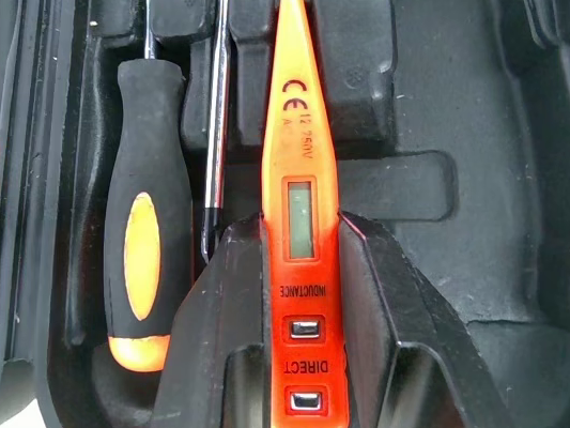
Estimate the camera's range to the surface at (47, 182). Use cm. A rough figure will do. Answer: 11 centimetres.
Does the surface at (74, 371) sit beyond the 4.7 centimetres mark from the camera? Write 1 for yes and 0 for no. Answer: 1
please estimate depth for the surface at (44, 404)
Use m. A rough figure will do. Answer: 0.10 metres.
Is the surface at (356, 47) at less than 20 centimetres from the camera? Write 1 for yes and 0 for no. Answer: 1
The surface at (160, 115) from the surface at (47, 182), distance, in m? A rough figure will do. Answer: 0.03 metres.
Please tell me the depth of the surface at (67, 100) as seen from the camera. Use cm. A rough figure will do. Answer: 11 centimetres.
